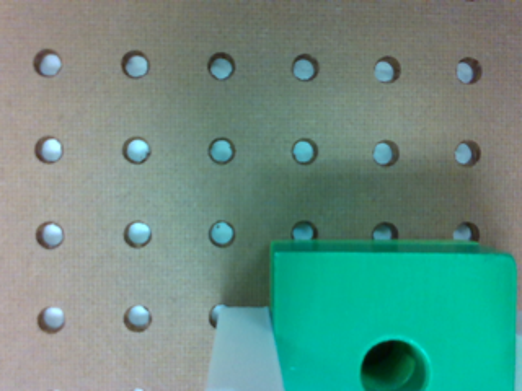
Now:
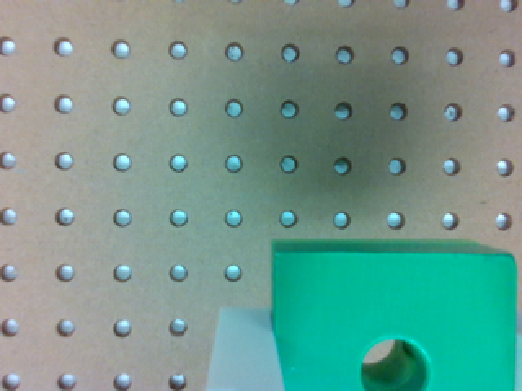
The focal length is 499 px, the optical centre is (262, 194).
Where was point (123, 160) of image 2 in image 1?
[51, 146]
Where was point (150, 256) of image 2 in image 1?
[95, 293]
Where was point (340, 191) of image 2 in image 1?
[382, 191]
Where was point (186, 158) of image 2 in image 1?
[149, 143]
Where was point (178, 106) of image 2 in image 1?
[135, 63]
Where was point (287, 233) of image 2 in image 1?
hidden
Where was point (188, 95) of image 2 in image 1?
[150, 45]
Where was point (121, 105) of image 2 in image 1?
[47, 61]
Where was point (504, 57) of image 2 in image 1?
out of view
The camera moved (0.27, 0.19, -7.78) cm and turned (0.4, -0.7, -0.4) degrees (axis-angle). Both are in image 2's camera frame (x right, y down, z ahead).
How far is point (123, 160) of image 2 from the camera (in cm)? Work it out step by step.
In image 1: (51, 146)
Lens distortion: small
With the camera's turn undone = (51, 146) rotated by (-0.4, 0.7, 0.4) degrees = (59, 148)
Shift in x = 59 − 123 = -64 px
Pixels from centre = 59 − 262 = -203 px
Depth = (focal length × move right − pixels from centre × move ahead) ÷ shift = (499 × 0.27 − (-203) × (-7.78)) ÷ (-64) = (134.73 − 1579.34) ÷ (-64) = -1444.61 ÷ (-64) = 22.6 cm
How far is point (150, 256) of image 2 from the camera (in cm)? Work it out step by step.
In image 1: (95, 293)
Lens distortion: small
With the camera's turn undone = (95, 293) rotated by (-0.4, 0.7, 0.4) degrees = (101, 295)
Shift in x = 101 − 150 = -49 px
Pixels from centre = 101 − 262 = -161 px
Depth = (focal length × move right − pixels from centre × move ahead) ÷ shift = (499 × 0.27 − (-161) × (-7.78)) ÷ (-49) = (134.73 − 1252.58) ÷ (-49) = -1117.85 ÷ (-49) = 22.8 cm
